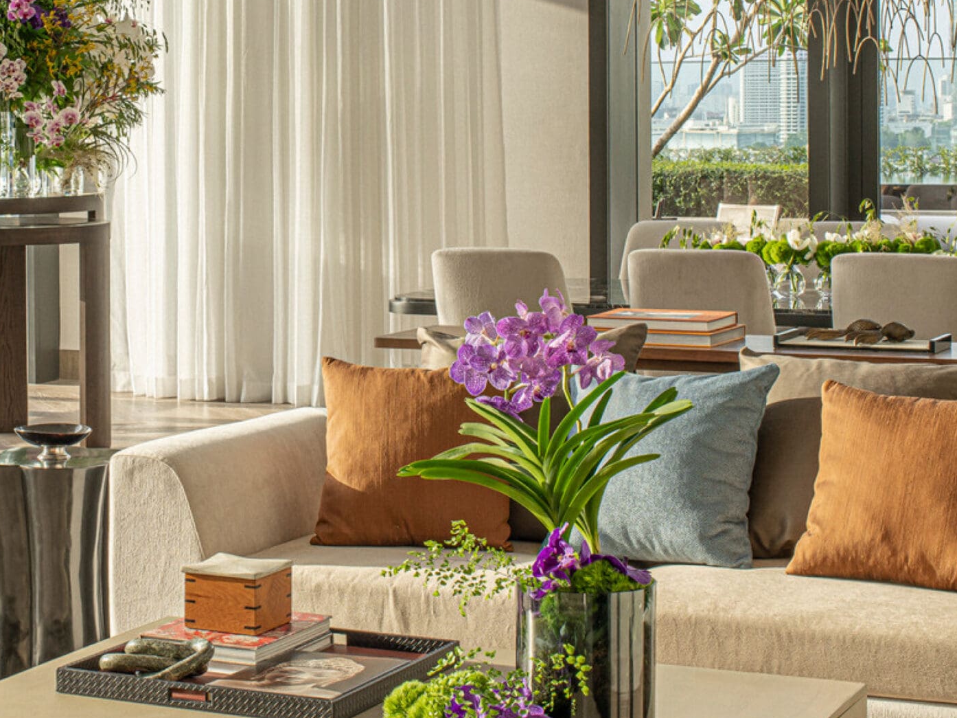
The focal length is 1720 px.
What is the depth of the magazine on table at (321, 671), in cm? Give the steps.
Edge pixels: (202, 675), (403, 666)
Actual size ≈ 30.6 cm
Size in pixels = √((403 - 202)² + (675 - 666)²) = 201 px
Distance from the camera = focal length · actual size / size in pixels = 1720 · 30.6 / 201 = 261.9 cm
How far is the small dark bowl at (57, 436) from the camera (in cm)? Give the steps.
Edge pixels: (16, 434), (91, 434)
Actual size ≈ 14.4 cm
Size in pixels = 91 - 16 = 75 px
Distance from the camera = focal length · actual size / size in pixels = 1720 · 14.4 / 75 = 330.2 cm
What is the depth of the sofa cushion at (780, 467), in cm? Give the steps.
Edge pixels: (796, 398), (771, 557)
Actual size ≈ 32.7 cm
Size in pixels = √((796 - 771)² + (557 - 398)²) = 161 px
Distance from the camera = focal length · actual size / size in pixels = 1720 · 32.7 / 161 = 349.3 cm
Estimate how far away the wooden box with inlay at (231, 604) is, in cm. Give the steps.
Edge pixels: (184, 603), (290, 599)
Actual size ≈ 16.7 cm
Size in pixels = √((290 - 184)² + (603 - 599)²) = 106 px
Distance from the camera = focal length · actual size / size in pixels = 1720 · 16.7 / 106 = 271.0 cm
